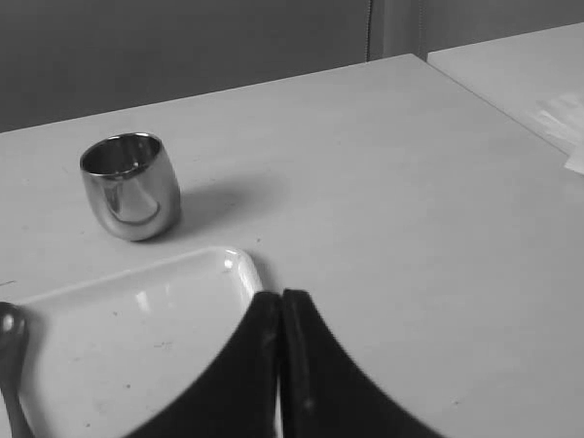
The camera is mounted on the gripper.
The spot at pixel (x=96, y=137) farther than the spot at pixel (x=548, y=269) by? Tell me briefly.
Looks like 224 millimeters.
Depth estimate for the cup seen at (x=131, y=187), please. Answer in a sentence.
It's roughly 370 millimeters from the lens.
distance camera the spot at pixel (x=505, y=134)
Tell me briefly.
Roughly 484 millimeters.
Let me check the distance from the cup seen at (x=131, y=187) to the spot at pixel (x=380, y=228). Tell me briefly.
Around 200 millimeters.
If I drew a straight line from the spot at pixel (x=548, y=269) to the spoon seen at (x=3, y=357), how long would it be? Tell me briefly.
Looks like 375 millimeters.
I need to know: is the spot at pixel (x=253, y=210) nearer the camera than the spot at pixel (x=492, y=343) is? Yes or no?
no
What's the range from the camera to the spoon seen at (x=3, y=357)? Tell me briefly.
Looks like 320 millimeters.
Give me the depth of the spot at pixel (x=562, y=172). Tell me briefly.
427 millimeters or so.
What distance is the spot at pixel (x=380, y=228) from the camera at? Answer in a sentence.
It's roughly 396 millimeters from the lens.
